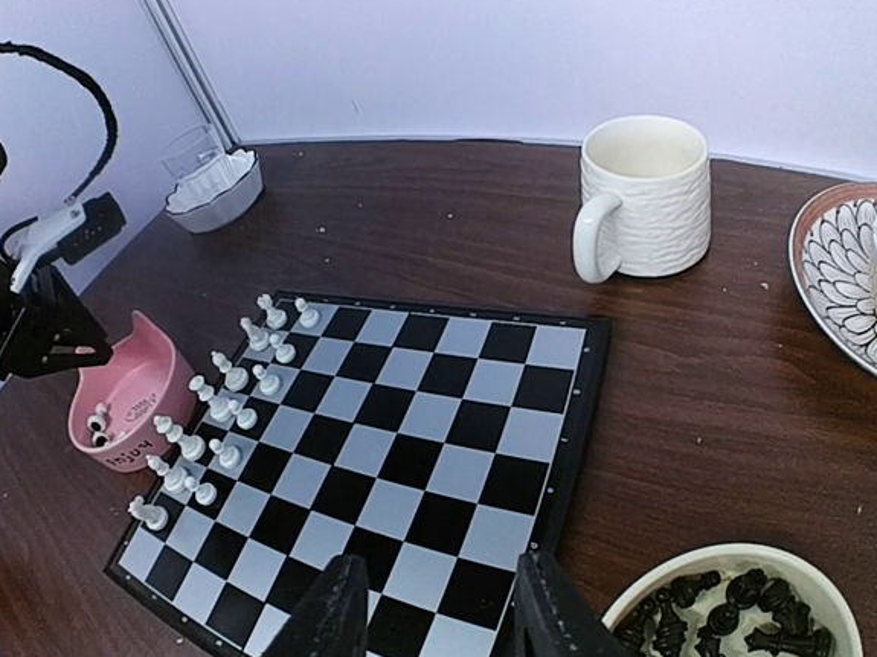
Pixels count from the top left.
The white bowl located at (735, 558): how far above or below the gripper axis, as the wrist camera sees it? 0.093 m down
Horizontal and vertical move so the jaws point at the patterned saucer located at (830, 241)? 0.292 m to the right; 0.006 m up
the depth at the board located at (417, 444)? about 0.298 m
If you want to line up with the white bowl located at (735, 558), is it a left or a right move? right
How big is the gap between the gripper tips and the pink bowl located at (142, 383)? about 0.427 m
Horizontally speaking, is the board located at (417, 444) right of the tool tip? Return a boolean. false
Estimate the camera's range to the white bowl located at (735, 558). about 0.186 m
